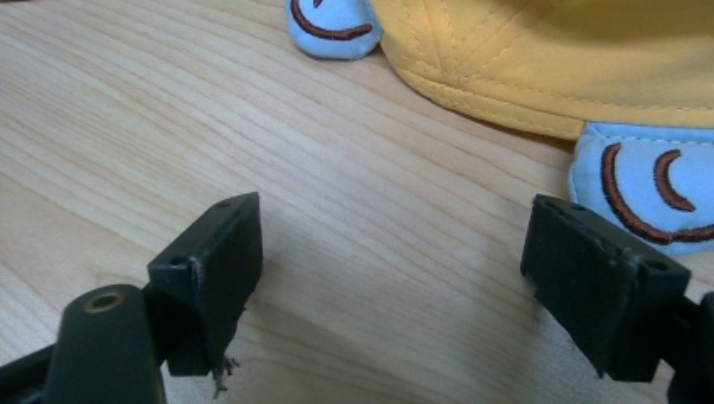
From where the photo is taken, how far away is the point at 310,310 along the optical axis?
3.90 inches

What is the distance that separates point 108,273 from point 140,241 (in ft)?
0.039

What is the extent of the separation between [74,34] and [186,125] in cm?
7.7

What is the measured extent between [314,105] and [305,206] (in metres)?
0.042

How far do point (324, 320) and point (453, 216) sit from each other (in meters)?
0.049

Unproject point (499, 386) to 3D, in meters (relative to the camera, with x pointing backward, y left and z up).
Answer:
(-0.090, -0.035, -0.046)

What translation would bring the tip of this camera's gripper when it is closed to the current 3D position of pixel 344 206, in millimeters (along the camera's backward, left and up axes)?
(-2, 13, 5)

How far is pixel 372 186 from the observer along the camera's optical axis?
11.8cm

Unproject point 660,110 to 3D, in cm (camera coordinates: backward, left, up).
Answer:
(-10.1, -8.5, 2.6)

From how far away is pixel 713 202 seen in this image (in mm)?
91

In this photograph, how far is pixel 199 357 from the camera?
65 mm

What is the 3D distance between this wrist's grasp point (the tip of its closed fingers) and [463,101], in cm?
5.1

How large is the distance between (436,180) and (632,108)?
58mm

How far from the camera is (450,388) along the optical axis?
3.54 inches

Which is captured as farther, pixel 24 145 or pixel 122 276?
pixel 24 145

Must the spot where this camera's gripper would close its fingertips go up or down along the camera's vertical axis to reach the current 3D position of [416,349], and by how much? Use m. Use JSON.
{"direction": "down", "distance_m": 0.032}

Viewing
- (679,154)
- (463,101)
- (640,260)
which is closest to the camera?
(640,260)

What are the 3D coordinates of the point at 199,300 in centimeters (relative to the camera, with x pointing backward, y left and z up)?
(-6.2, 2.7, -1.7)

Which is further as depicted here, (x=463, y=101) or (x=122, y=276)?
(x=463, y=101)

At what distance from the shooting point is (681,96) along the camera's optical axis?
0.098 metres

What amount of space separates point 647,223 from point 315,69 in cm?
11.8

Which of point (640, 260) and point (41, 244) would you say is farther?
point (41, 244)

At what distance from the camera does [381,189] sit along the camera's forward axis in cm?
11.7

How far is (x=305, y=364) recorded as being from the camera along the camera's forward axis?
0.304 ft

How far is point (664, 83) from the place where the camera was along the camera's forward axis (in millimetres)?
98

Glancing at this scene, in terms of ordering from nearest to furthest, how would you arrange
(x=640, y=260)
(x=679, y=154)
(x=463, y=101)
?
1. (x=640, y=260)
2. (x=679, y=154)
3. (x=463, y=101)

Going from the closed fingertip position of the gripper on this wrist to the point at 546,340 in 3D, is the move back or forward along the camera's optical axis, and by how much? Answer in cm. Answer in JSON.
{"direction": "back", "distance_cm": 1.7}
